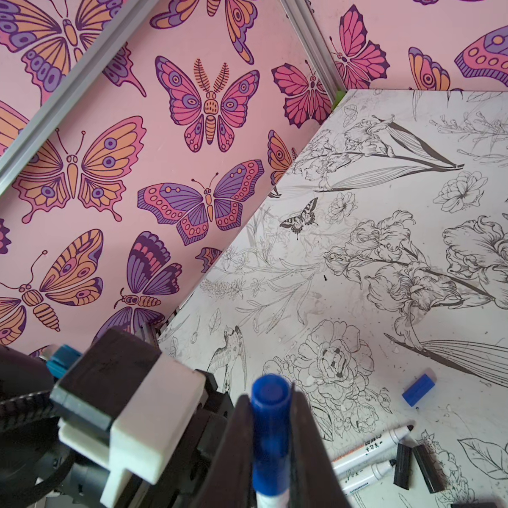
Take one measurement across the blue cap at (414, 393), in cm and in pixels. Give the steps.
Physical size ≈ 3.4 cm
Opposite edges: (406, 402), (430, 378)
Apparent size = √((430 - 406)² + (402 - 378)²) = 34 px
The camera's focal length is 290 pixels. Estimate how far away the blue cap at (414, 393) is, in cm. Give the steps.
Depth = focal length × physical size / apparent size = 290 × 3.4 / 34 = 29.0 cm
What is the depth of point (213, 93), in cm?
59.1
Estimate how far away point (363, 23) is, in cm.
53.3
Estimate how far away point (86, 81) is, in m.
0.465
